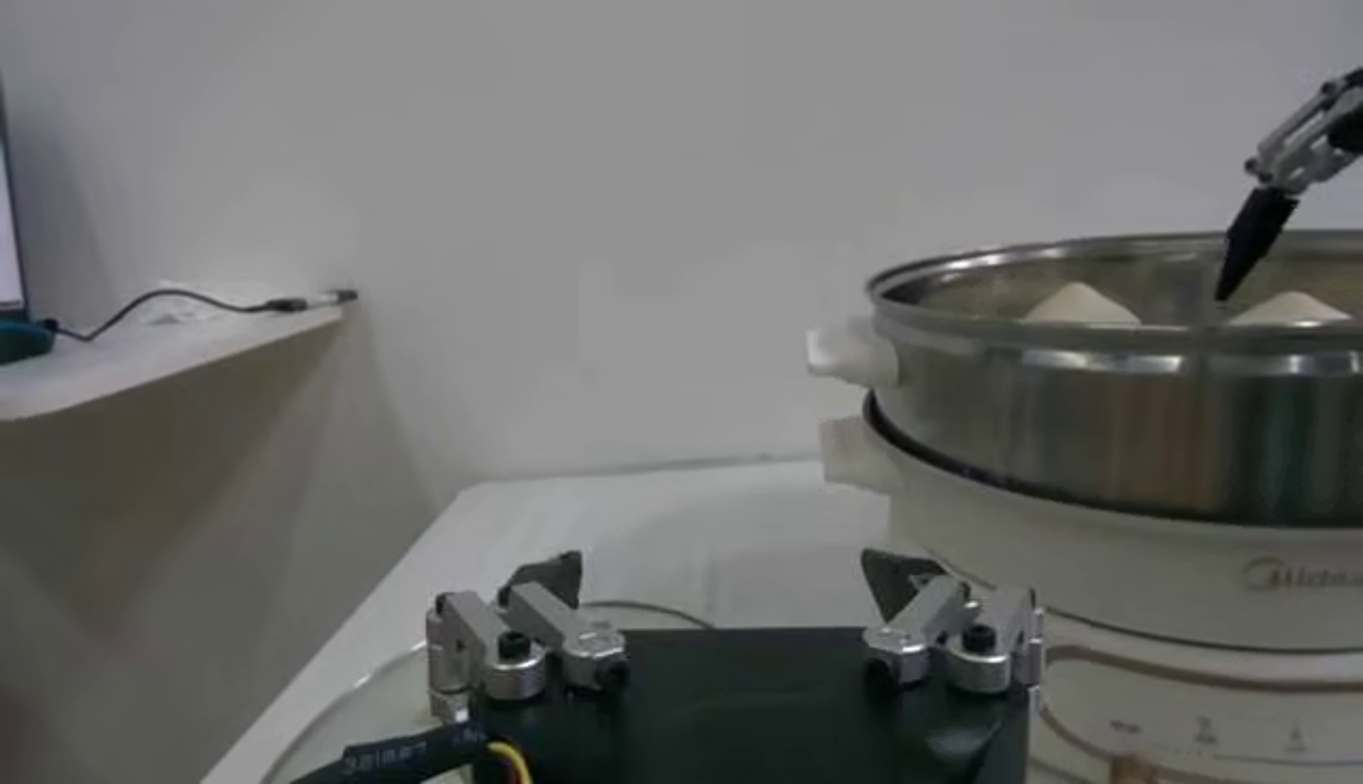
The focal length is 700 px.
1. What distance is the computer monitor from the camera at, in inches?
27.4 in
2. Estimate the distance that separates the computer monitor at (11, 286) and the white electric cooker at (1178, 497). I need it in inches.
38.4 in
